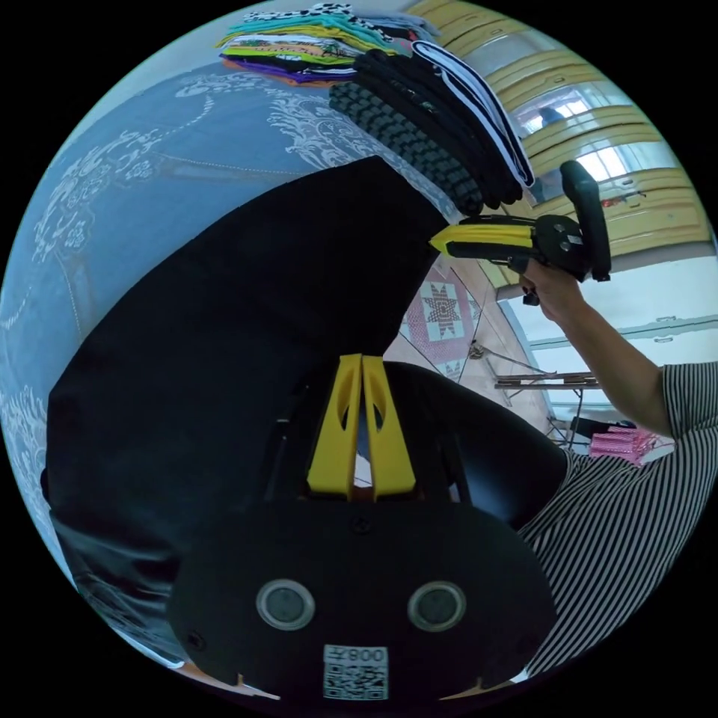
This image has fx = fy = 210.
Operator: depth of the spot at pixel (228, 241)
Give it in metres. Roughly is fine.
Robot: 0.19 m
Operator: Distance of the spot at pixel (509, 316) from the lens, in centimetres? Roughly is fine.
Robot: 195 cm
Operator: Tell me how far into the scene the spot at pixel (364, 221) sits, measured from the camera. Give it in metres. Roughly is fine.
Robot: 0.28 m
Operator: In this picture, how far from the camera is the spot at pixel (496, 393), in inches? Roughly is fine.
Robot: 69 in
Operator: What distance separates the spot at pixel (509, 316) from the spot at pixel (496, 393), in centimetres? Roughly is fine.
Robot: 90 cm
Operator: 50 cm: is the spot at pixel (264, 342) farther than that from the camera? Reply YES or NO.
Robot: NO
